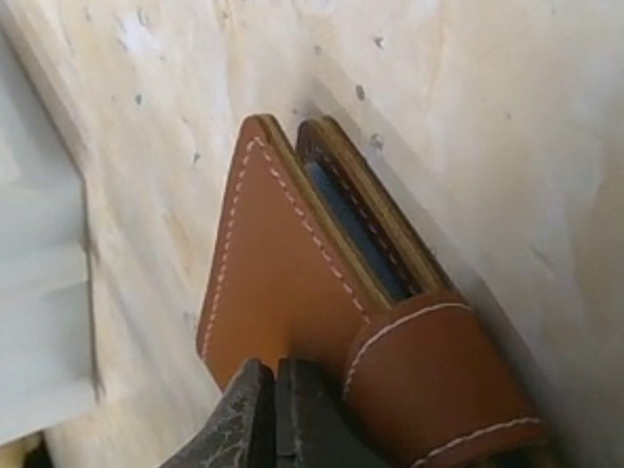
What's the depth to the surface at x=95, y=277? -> roughly 33.6 cm
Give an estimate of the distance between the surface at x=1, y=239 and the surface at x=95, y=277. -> roughly 4.6 cm
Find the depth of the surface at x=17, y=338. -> roughly 34.4 cm
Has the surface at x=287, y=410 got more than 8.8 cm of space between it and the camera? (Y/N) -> Y
